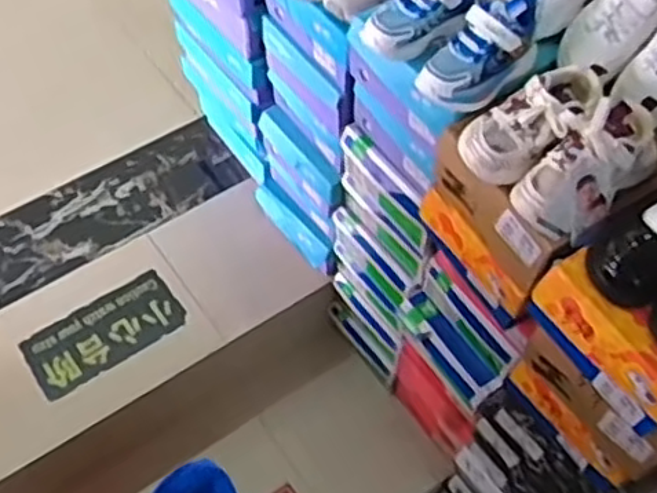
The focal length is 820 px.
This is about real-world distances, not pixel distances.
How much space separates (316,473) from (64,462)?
0.520m

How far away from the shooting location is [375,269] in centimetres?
136.6

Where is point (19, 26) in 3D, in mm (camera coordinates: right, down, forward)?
(-757, -536, 2029)

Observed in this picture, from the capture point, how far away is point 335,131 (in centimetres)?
120.8

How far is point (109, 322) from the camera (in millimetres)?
1494

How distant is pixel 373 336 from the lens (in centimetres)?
154.4

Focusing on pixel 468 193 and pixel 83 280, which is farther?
pixel 83 280

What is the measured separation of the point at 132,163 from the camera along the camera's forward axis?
169.8 cm

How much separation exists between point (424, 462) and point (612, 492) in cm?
58.2

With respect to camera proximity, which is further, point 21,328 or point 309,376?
point 309,376

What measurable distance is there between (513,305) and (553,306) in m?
0.125

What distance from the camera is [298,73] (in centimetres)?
123.0

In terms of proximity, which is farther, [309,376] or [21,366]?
[309,376]

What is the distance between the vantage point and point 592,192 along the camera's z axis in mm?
820

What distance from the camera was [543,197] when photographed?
0.829 meters

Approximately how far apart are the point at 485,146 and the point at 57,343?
92.4cm

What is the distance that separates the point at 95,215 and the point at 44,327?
26.9 cm

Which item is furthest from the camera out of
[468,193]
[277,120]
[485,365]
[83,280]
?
[83,280]

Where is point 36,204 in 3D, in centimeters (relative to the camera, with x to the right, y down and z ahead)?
(-59.2, -8.3, 165.7)

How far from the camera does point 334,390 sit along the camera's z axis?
158.5 centimetres

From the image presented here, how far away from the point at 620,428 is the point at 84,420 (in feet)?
3.041

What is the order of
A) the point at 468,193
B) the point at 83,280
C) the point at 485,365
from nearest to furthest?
1. the point at 468,193
2. the point at 485,365
3. the point at 83,280

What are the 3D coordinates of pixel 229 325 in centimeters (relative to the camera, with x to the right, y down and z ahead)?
(-18.5, 14.8, 151.3)
